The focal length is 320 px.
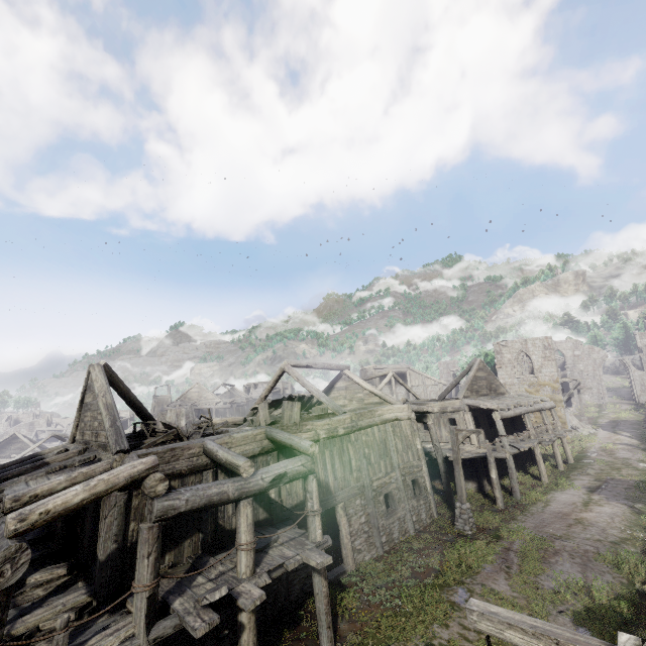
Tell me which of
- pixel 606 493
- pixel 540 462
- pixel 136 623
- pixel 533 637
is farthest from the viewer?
pixel 540 462

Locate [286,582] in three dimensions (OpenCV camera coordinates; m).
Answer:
(-1.21, 8.52, 10.59)

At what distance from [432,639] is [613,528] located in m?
11.8

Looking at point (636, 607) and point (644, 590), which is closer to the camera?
point (636, 607)

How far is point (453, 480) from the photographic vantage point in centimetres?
2277

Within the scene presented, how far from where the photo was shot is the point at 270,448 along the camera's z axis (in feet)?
37.6

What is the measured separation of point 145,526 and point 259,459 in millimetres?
4676

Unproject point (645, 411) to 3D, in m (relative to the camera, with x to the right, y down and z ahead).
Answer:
(43.84, 12.01, 43.91)

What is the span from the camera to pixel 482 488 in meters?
21.1

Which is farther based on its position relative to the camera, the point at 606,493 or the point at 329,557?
the point at 606,493

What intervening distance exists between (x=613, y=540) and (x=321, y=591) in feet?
43.5

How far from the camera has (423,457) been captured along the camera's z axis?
17.6 metres

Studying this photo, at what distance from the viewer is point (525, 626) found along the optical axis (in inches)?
123

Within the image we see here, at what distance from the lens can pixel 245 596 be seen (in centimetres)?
712

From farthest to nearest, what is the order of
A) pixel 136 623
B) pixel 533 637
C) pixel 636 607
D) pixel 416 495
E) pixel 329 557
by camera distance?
pixel 416 495
pixel 636 607
pixel 329 557
pixel 136 623
pixel 533 637

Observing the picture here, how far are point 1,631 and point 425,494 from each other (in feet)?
53.8

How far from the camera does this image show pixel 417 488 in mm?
17047

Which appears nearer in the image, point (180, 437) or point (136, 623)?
point (136, 623)

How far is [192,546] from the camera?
30.0 ft

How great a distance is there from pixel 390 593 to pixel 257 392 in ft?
221

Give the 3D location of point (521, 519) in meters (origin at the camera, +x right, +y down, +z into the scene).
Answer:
(10.01, 9.91, 16.30)

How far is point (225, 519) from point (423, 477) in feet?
37.3

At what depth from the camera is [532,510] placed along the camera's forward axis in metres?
17.3
